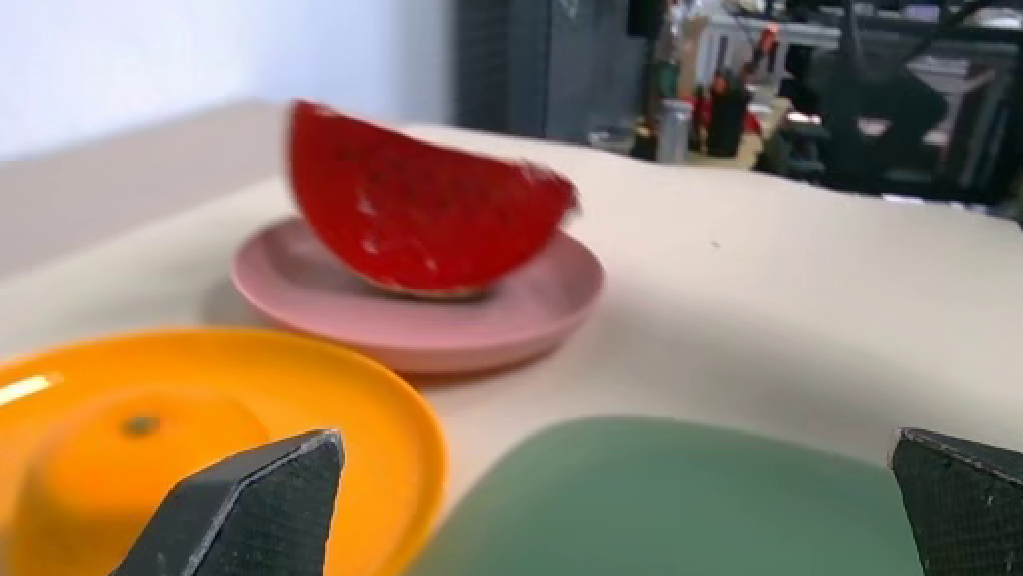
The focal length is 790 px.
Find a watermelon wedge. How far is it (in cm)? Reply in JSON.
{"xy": [428, 219], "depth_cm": 40.5}
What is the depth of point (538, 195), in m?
0.41
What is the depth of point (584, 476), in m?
0.30
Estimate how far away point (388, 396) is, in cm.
31.9
